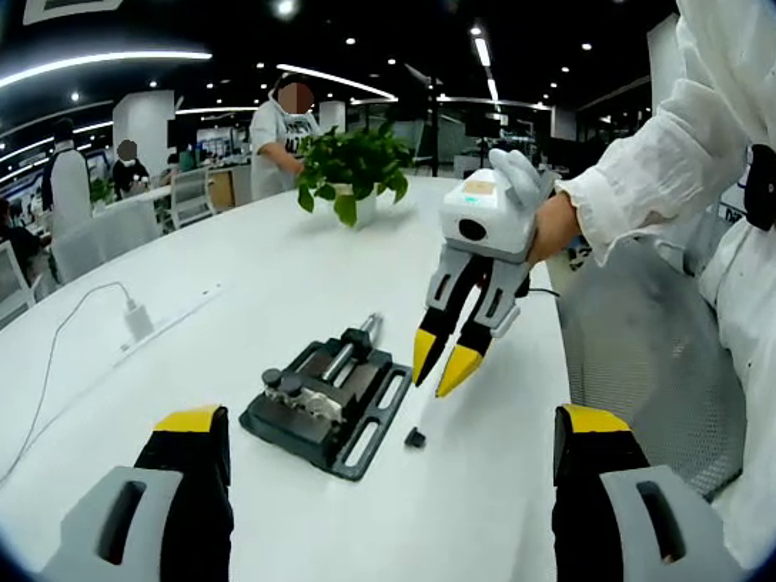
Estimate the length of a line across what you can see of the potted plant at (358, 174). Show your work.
Real size ~ 29.3 cm
Endpoints: (297, 181), (404, 170)
Apparent size = sqrt((404 - 297)**2 + (181 - 170)**2) = 108 px
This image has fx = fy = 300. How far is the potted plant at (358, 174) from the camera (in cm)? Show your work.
Distance = focal length * real size / apparent size = 300 * 29.3 / 108 = 81.4 cm
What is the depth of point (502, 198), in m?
0.203
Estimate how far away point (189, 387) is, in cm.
29.3
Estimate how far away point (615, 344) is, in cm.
28.2
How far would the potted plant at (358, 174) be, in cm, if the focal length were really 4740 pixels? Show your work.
Distance = focal length * real size / apparent size = 4740 * 29.3 / 108 = 1285.9 cm
